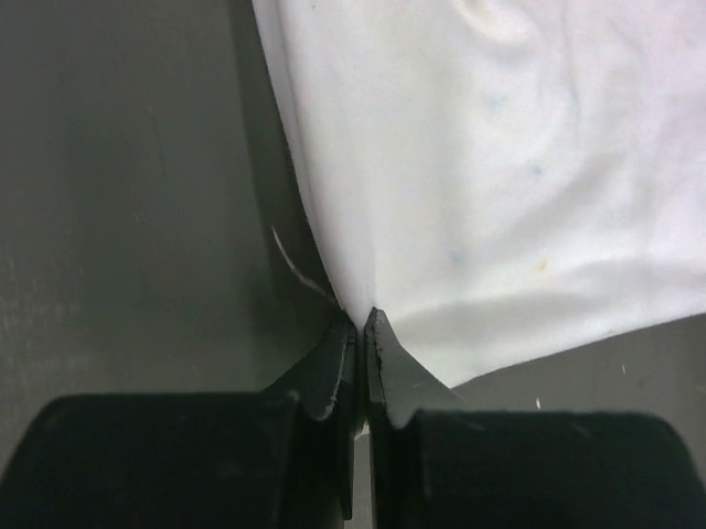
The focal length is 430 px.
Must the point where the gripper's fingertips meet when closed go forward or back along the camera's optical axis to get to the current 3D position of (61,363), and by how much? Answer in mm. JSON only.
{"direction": "back", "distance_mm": 23}

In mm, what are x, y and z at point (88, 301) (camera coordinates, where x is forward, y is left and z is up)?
(127, 80, -11)

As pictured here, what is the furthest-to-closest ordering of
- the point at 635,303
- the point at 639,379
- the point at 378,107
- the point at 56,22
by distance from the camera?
the point at 639,379, the point at 635,303, the point at 378,107, the point at 56,22

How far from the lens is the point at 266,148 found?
0.469 ft

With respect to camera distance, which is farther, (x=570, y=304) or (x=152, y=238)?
(x=570, y=304)

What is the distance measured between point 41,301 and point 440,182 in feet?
0.438

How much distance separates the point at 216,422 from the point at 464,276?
5.66 inches

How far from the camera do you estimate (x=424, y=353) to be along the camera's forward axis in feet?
0.533

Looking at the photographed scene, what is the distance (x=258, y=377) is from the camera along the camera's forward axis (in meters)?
0.151

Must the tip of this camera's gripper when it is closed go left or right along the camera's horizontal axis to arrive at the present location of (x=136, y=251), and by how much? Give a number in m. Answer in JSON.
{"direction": "left", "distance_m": 0.069}

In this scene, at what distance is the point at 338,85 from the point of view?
0.465 feet

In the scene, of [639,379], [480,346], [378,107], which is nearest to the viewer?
[378,107]

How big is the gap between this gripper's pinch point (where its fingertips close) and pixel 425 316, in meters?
0.027

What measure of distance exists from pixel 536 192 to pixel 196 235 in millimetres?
132

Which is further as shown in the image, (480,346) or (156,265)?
(480,346)

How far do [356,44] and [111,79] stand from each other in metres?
0.076

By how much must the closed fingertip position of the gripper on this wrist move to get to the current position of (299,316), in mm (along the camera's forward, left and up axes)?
(5, 22, 1)

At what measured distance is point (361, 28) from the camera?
143 millimetres

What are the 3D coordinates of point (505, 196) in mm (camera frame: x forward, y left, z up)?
(170, -58, 27)

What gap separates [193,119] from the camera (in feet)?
0.436

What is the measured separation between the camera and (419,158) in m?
0.156

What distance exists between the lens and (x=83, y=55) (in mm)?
120

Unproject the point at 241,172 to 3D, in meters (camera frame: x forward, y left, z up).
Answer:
(0.140, 0.038, 0.030)

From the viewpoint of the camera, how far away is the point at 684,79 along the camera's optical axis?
20.6cm

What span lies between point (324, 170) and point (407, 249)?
1.64 inches

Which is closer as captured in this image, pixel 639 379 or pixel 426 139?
pixel 426 139

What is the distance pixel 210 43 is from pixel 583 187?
0.156 metres
